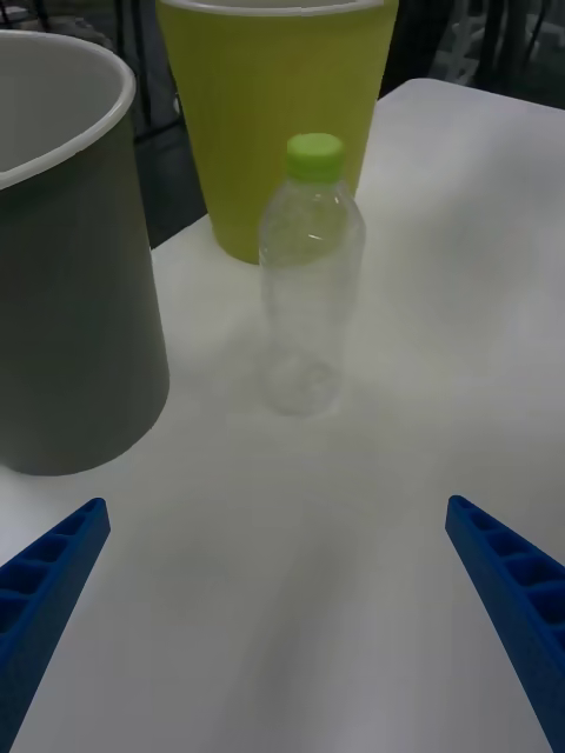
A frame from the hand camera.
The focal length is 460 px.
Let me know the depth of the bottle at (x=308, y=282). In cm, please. Approximately 26.9 cm
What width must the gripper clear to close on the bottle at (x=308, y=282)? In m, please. Approximately 0.060 m
